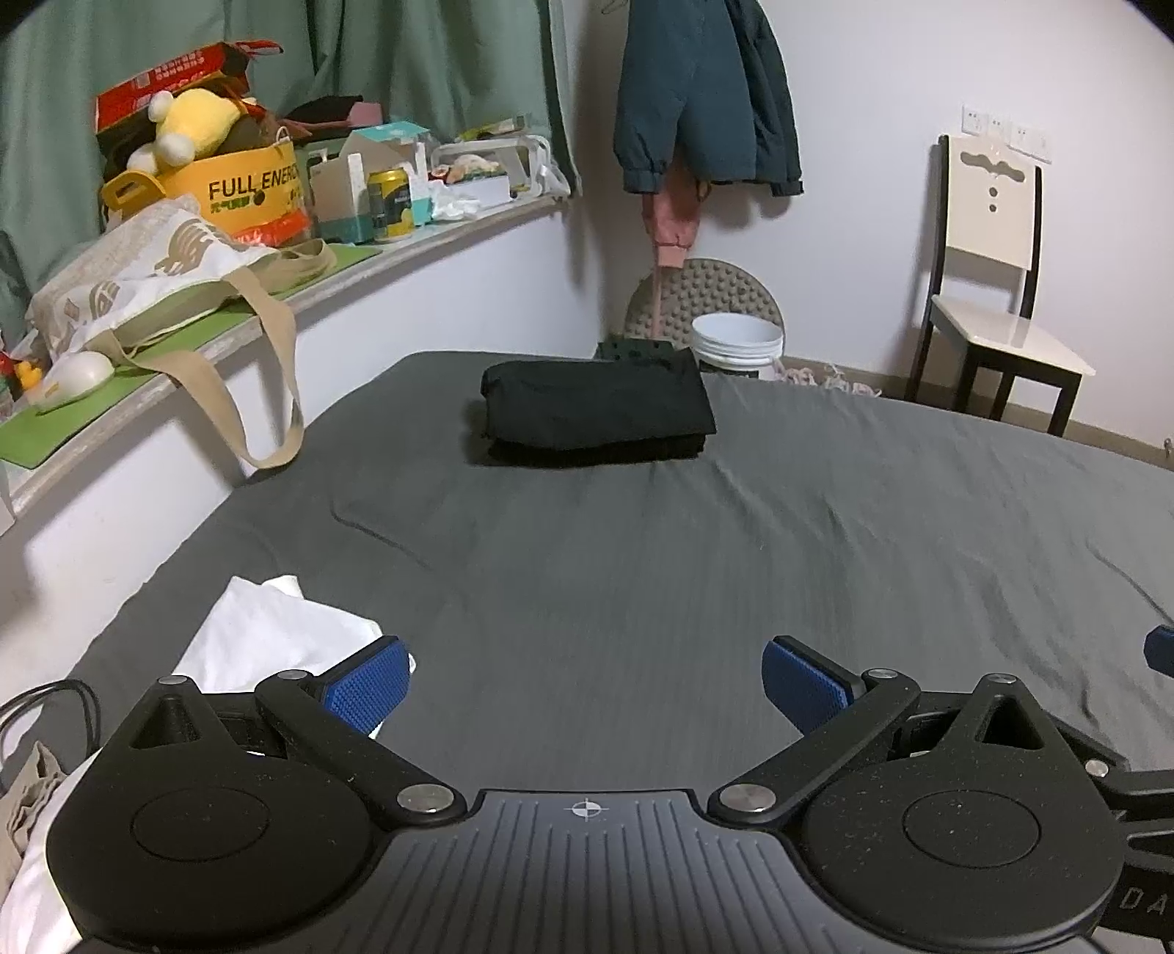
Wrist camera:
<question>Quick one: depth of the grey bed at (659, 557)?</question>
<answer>I'd say 42.2 cm.</answer>
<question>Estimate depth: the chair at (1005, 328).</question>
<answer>Looks like 108.7 cm.</answer>
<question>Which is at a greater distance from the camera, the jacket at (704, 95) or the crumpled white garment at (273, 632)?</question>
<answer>I'd go with the jacket.</answer>
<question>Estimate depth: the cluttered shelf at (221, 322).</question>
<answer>Estimated at 46.5 cm.</answer>
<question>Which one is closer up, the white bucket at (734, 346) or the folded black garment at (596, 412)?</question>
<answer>The folded black garment is the nearer one.</answer>
